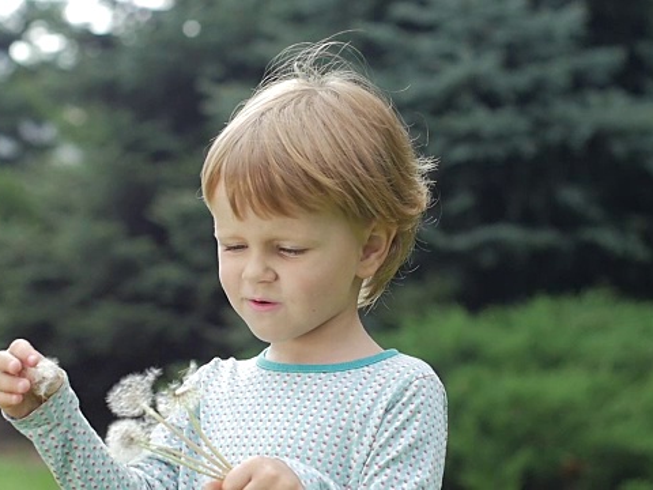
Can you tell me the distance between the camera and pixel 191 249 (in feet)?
25.2

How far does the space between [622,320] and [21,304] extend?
429 centimetres

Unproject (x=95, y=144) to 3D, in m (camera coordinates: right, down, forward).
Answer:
(-1.55, -0.67, 8.49)

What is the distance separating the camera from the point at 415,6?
22.9ft

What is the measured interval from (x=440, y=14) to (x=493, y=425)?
2.93 m

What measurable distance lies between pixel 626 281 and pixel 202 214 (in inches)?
98.6

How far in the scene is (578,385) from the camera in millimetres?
4599

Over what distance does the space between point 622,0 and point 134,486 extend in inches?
237

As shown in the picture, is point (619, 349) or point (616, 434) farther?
point (619, 349)

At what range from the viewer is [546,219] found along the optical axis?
691 cm

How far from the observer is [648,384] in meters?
4.85

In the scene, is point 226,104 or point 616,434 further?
point 226,104

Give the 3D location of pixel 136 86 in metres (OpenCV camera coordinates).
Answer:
(-1.28, -1.07, 8.52)

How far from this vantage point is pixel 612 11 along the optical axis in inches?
286

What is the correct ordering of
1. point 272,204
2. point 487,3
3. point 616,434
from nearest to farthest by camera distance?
1. point 272,204
2. point 616,434
3. point 487,3

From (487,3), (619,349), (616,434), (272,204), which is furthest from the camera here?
(487,3)

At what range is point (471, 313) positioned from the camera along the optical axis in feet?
23.0

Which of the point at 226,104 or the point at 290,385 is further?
the point at 226,104

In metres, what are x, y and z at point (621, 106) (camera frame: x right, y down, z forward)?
(1.57, -0.74, 6.69)

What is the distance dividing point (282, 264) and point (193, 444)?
0.28 meters

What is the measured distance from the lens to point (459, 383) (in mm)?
4745

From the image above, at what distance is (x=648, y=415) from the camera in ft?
14.9

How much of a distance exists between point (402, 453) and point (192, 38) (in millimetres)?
6849
